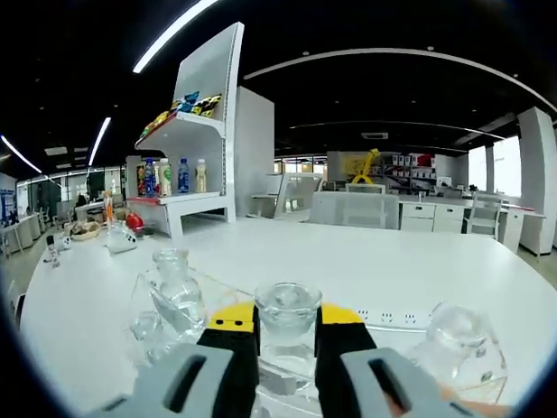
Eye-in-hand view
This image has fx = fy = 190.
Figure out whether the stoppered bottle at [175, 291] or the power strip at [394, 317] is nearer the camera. the stoppered bottle
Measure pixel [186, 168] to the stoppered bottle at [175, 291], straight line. 106.9 centimeters
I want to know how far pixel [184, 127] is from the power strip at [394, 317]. 105.1 centimeters
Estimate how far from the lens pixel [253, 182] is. 304.2 centimeters
